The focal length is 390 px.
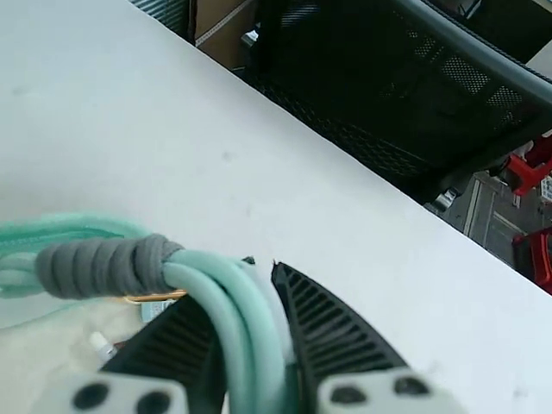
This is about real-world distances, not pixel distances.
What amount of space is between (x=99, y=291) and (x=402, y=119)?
58.3 cm

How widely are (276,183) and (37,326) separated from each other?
0.268 m

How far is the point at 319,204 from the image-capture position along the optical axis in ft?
1.519

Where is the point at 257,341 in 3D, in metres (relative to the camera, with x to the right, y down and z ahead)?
(-0.007, 0.033, 0.095)

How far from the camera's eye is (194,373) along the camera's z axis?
0.084 m

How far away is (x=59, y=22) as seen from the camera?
473mm

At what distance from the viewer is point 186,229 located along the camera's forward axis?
1.278 feet

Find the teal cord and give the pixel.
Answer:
(238,328)

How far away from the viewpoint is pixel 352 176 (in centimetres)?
50.5

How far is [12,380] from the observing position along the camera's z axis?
0.282 meters

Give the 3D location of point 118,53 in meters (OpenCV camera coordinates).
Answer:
(-0.203, -0.189, 0.479)

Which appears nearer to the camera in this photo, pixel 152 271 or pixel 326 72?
pixel 152 271

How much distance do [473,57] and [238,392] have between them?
470mm

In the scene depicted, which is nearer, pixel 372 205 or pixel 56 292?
pixel 56 292

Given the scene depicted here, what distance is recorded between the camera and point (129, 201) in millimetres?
385

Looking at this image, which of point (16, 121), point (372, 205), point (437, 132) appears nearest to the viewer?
point (16, 121)

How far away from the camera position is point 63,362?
0.979 ft

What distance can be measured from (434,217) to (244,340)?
1.534 feet
